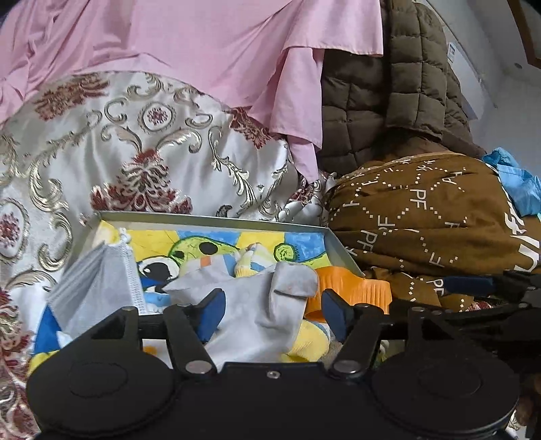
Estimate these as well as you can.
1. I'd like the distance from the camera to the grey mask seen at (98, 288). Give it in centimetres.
~16.4 cm
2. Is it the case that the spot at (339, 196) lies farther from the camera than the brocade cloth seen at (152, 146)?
Yes
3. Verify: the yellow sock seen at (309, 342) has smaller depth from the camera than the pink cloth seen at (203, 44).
Yes
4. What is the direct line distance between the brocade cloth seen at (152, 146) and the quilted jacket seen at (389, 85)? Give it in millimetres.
~531 mm
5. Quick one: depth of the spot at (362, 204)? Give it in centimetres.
~34.7 cm
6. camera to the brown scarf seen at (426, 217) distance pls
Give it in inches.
~11.9 in
